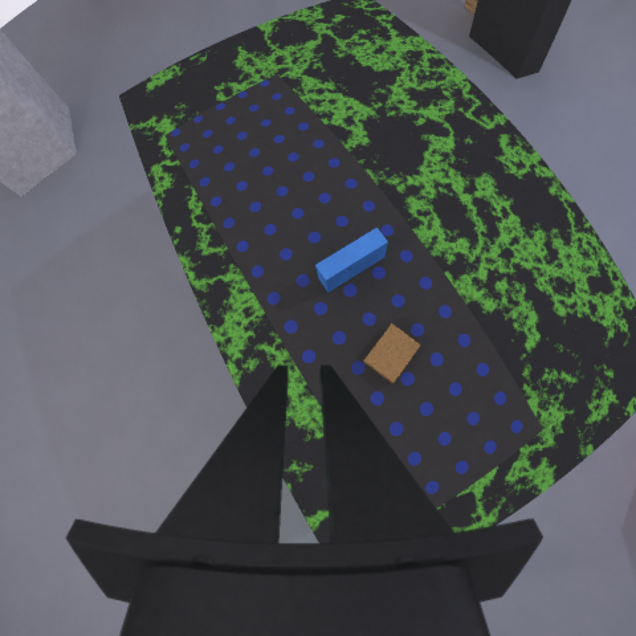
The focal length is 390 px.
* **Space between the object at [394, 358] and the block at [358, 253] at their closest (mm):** 76
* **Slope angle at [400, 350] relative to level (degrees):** 0
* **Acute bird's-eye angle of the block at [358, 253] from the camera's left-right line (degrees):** 32
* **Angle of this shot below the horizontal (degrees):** 77
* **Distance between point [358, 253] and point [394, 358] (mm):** 126
